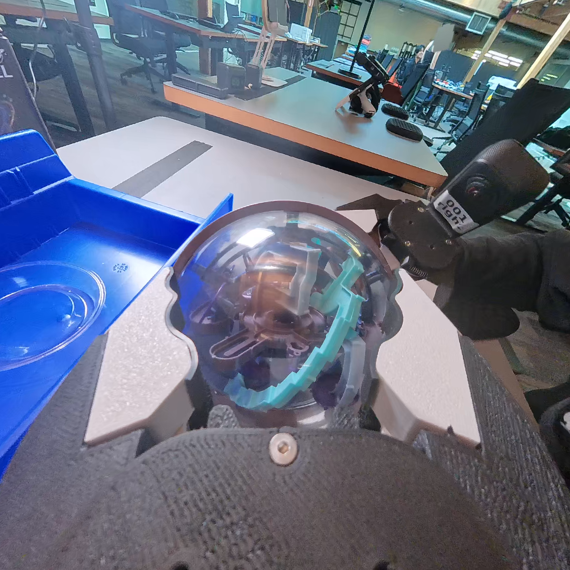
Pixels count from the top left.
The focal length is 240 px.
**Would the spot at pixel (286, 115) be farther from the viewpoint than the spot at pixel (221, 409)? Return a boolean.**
True

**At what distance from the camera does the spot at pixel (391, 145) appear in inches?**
27.2 inches.

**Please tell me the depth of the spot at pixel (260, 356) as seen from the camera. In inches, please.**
5.1 inches.

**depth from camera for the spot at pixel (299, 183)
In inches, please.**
21.1 inches.

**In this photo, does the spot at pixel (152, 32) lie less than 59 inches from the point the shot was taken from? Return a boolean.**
False

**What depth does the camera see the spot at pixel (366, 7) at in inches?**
186.0 inches.

